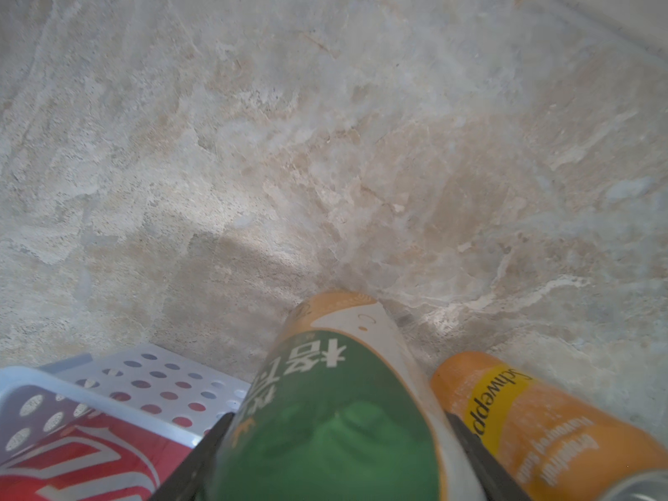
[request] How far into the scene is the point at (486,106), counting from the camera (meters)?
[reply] 0.213 m.
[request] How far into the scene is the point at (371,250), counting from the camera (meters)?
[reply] 0.203 m.
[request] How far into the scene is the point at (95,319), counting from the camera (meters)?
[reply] 0.193 m.
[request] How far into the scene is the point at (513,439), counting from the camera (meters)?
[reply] 0.112 m.
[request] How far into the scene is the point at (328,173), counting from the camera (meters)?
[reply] 0.206 m.
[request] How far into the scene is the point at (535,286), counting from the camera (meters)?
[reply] 0.205 m.
